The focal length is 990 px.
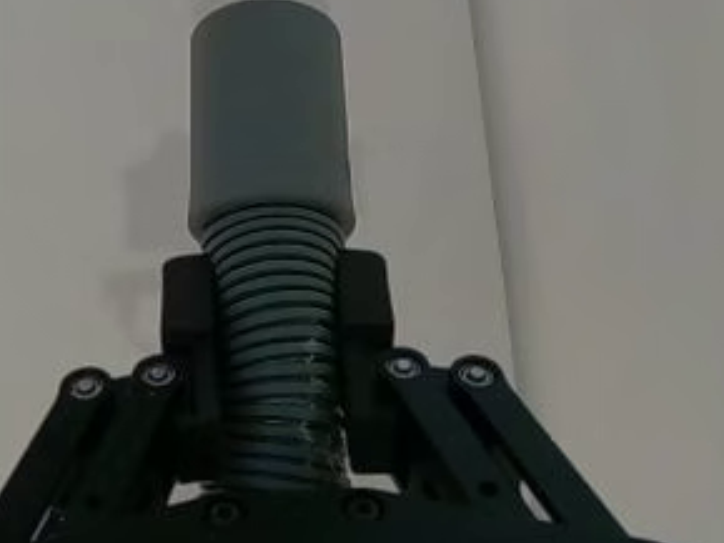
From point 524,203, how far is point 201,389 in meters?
0.328

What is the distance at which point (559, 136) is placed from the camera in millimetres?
456

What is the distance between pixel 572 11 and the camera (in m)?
0.431

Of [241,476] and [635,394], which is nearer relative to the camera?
[241,476]

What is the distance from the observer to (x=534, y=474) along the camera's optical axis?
144mm

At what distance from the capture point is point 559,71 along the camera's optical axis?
0.445m

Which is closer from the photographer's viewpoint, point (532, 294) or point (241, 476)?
point (241, 476)

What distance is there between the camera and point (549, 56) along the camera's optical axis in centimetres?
44.6

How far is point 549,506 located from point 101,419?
64 millimetres

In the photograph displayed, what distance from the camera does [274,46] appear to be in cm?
17.9

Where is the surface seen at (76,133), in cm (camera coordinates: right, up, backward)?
(-11.1, 5.3, -37.1)

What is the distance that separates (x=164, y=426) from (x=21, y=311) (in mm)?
229

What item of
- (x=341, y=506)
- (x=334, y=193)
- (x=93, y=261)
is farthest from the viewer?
(x=93, y=261)

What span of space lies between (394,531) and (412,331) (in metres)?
0.297

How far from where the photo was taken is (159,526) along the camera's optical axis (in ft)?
0.390

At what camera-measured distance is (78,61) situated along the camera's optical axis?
0.375 metres

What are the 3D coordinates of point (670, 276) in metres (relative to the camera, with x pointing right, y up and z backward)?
(0.122, -0.001, -0.414)

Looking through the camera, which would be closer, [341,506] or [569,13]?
[341,506]

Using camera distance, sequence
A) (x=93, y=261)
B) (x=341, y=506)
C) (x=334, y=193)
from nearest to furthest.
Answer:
(x=341, y=506), (x=334, y=193), (x=93, y=261)

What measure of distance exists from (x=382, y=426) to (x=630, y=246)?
29.7cm

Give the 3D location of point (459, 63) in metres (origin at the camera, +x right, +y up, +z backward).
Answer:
(0.044, 0.094, -0.446)

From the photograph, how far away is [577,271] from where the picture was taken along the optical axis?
455mm
